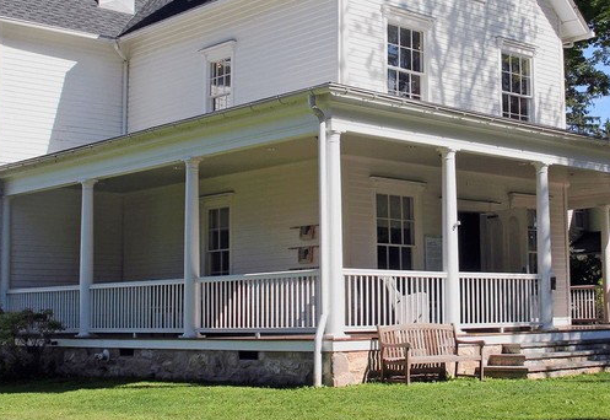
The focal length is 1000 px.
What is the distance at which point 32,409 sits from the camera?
13.2m

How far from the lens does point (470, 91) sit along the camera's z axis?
19.5 metres

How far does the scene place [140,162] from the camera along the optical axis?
1728 cm

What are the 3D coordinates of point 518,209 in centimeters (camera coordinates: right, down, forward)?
(450, -1, 2083)

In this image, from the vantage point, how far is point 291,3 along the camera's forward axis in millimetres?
18396

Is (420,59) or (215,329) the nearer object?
(215,329)

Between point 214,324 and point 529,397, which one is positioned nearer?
point 529,397

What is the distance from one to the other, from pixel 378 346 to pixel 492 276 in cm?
298

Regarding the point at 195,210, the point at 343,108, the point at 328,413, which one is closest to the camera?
the point at 328,413

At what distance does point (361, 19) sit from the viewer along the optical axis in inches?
700

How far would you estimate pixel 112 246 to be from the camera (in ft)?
75.0

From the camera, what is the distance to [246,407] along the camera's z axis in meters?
11.8

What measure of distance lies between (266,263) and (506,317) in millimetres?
4929

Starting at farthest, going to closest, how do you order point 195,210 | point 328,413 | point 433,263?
point 433,263
point 195,210
point 328,413

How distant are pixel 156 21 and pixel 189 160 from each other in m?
6.59

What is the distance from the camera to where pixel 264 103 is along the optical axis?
14071 mm

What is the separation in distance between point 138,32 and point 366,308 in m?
9.89

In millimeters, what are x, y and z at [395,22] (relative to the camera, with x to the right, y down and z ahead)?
(1685, -3481, 18406)

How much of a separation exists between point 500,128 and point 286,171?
15.4ft

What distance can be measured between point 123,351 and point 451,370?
620 cm

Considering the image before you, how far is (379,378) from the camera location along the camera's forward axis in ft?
45.1

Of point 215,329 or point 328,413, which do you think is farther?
point 215,329

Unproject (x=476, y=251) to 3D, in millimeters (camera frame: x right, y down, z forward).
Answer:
(3564, 856, 20565)
